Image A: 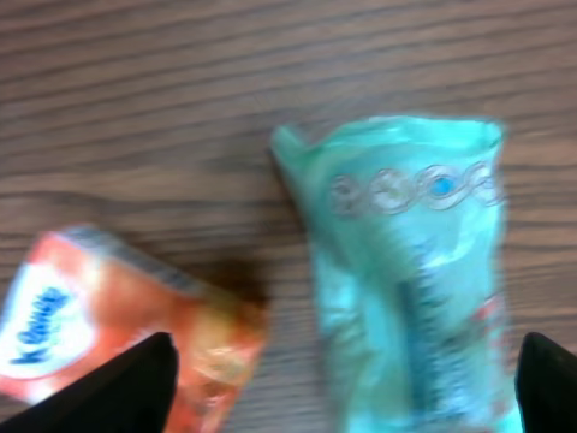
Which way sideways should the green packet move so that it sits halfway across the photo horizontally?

Left.

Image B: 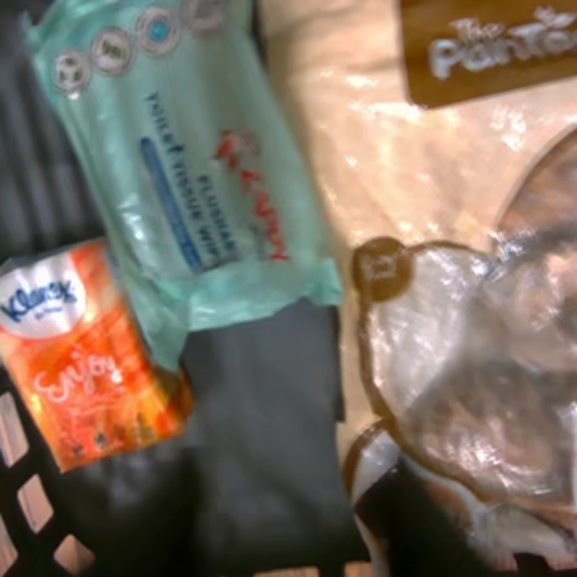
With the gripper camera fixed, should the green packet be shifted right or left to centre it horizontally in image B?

Right.

